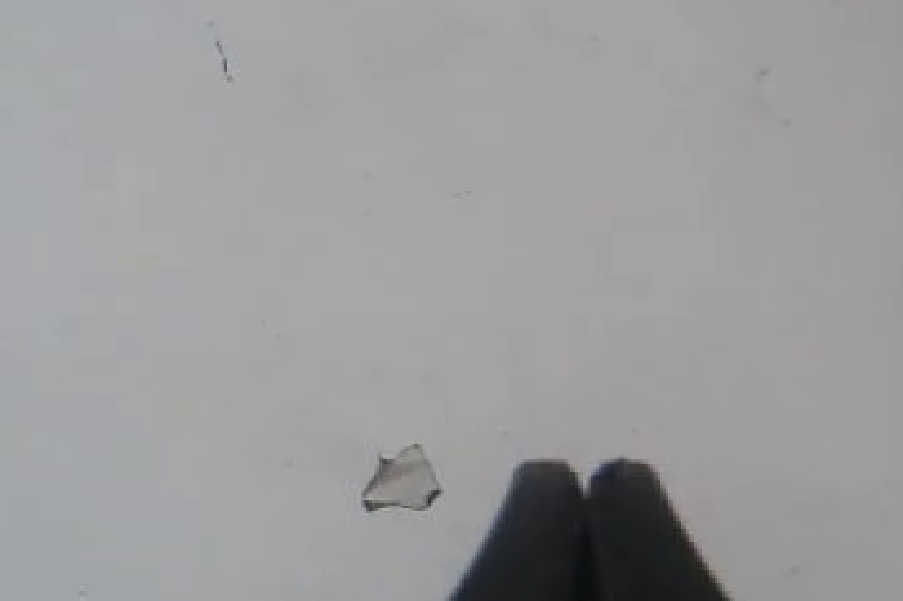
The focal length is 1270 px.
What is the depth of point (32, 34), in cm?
50.1
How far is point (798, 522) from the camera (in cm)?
35.7
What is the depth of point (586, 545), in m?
0.10
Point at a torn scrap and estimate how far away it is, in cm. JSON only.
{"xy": [401, 486], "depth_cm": 35.1}
